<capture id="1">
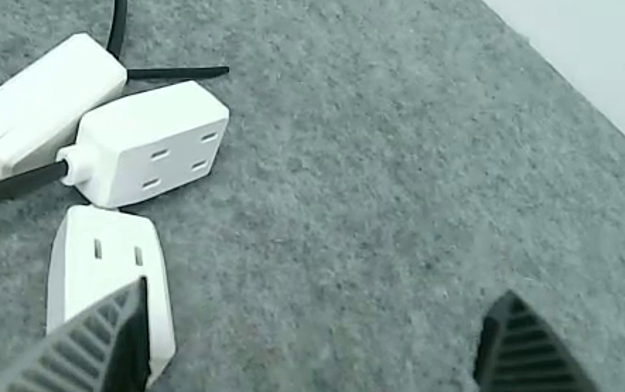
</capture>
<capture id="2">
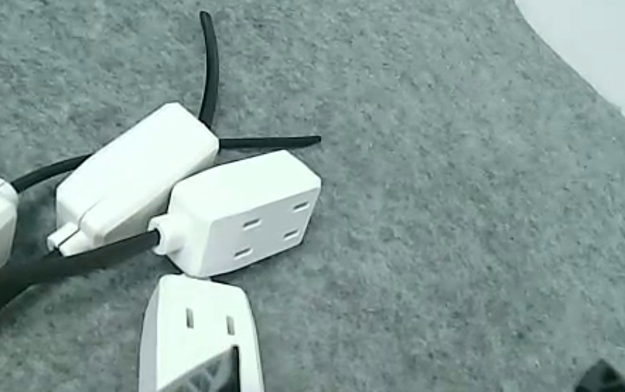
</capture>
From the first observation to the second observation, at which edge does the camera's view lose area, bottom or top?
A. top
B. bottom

B

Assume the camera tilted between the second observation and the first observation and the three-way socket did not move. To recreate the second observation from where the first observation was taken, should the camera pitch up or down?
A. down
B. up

B

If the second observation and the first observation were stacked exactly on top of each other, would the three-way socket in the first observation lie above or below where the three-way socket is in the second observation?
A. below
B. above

B

